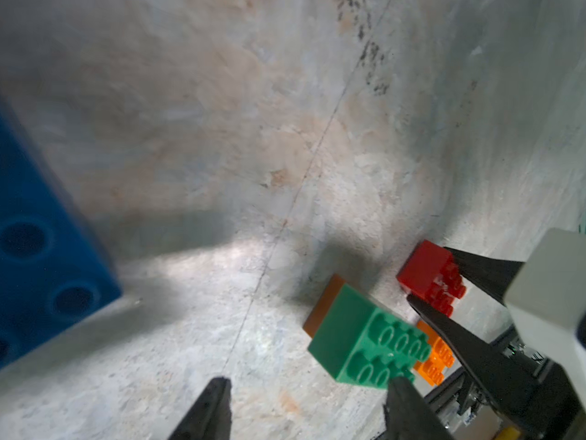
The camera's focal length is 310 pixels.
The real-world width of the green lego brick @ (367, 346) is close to 32 mm.
